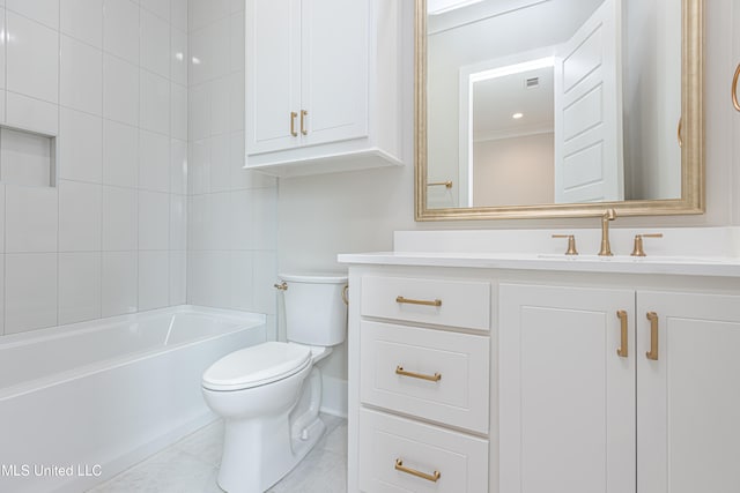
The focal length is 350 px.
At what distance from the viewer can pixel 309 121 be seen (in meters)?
1.58

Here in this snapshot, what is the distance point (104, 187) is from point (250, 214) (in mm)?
838

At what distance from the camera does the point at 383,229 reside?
176 centimetres

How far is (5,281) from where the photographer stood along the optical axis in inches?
66.6

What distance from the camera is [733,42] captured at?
1.13 m

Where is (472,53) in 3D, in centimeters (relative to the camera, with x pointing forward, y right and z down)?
(154, 45, -85)

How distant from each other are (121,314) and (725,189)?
115 inches

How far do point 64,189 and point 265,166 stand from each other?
114 cm

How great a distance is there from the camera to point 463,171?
156 cm

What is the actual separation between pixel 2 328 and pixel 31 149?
3.00ft

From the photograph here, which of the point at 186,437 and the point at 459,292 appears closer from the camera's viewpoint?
the point at 459,292

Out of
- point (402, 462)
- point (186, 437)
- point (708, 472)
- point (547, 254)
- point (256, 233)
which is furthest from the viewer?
point (256, 233)

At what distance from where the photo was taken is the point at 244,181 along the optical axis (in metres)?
2.27

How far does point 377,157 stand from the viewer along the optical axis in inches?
64.4

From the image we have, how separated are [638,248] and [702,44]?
708mm

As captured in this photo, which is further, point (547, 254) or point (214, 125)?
point (214, 125)

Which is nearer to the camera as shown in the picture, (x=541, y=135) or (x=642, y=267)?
(x=642, y=267)

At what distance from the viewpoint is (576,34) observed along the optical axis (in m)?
1.36

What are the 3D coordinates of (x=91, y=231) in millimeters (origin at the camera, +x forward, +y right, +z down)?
(2020, -1605, -87)

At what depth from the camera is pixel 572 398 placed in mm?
895

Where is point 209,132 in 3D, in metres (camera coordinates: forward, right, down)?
(2.42, -1.11, -0.79)

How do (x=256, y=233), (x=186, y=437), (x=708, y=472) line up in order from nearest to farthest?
(x=708, y=472) → (x=186, y=437) → (x=256, y=233)

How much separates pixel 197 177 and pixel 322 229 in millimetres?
1175
